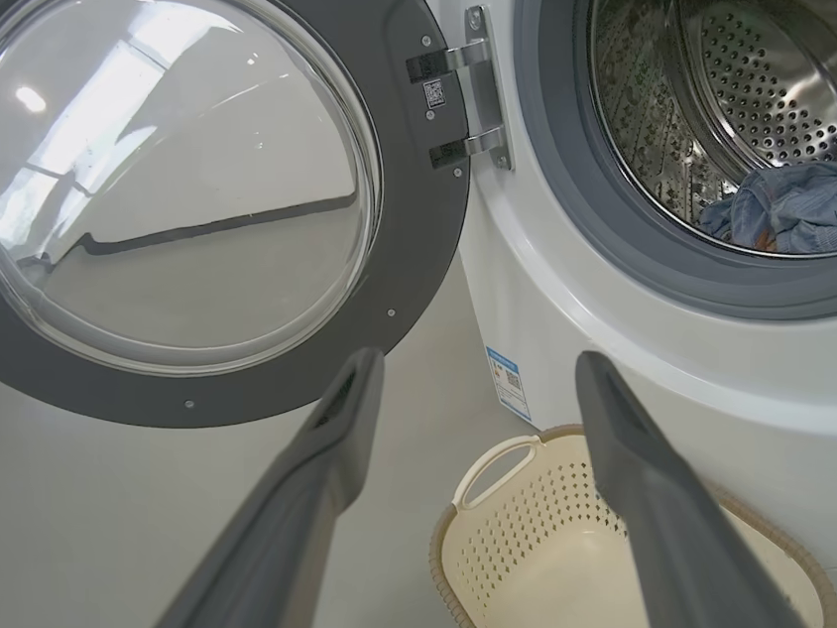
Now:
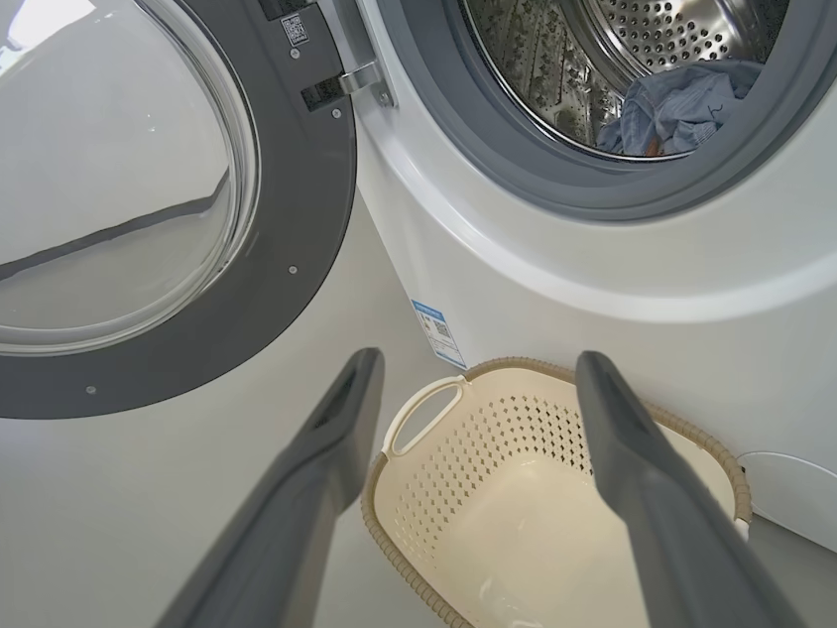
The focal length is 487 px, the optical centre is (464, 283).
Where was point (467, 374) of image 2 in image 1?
[542, 435]
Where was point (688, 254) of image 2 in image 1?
[808, 363]
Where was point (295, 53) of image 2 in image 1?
[430, 114]
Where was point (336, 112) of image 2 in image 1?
[457, 171]
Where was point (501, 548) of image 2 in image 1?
[556, 617]
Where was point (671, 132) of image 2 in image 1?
[788, 228]
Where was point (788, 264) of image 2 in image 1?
out of view
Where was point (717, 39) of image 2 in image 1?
[830, 129]
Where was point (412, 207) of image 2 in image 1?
[507, 263]
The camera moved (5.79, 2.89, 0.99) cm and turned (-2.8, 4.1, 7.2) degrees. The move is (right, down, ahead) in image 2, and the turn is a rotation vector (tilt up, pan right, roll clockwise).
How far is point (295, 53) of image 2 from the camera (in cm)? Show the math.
Same point in image 1: (430, 114)
Lens distortion: small
Without the rotation = (430, 114) rotated by (2.8, -4.1, -7.2) degrees = (371, 93)
Shift in x = 371 − 295 = 76 px
Pixels from centre = 371 − 464 = -93 px
Depth = (focal length × move right − pixels from centre × move ahead) ÷ shift = (487 × 5.79 − (-93) × 0.99) ÷ 76 = (2819.73 − (-92.07)) ÷ 76 = 2911.8 ÷ 76 = 38.3 cm
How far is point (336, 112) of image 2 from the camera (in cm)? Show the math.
Same point in image 1: (457, 171)
Lens distortion: small
Without the rotation = (457, 171) rotated by (2.8, -4.1, -7.2) degrees = (406, 149)
Shift in x = 406 − 336 = 70 px
Pixels from centre = 406 − 464 = -58 px
Depth = (focal length × move right − pixels from centre × move ahead) ÷ shift = (487 × 5.79 − (-58) × 0.99) ÷ 70 = (2819.73 − (-57.42)) ÷ 70 = 2877.15 ÷ 70 = 41.1 cm
